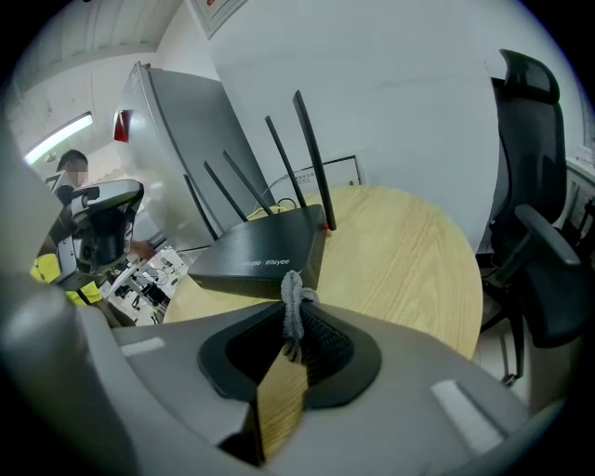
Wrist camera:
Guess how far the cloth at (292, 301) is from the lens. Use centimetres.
Roughly 10.1 cm from the viewpoint.
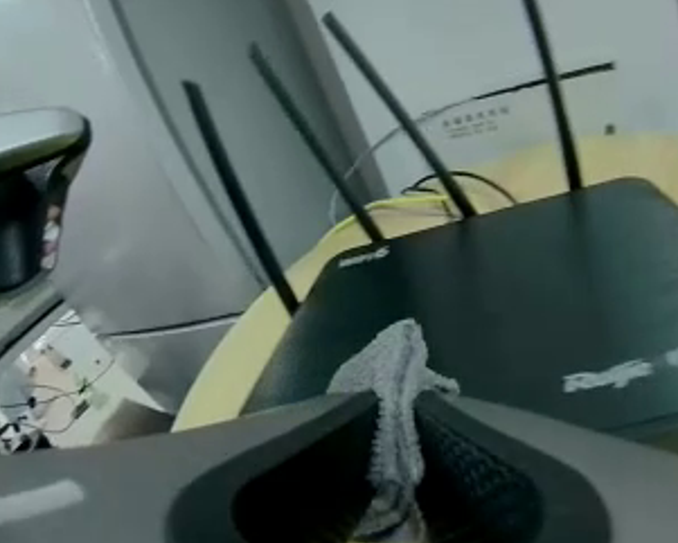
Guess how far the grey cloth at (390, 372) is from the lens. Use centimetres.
Roughly 11.0 cm from the viewpoint.
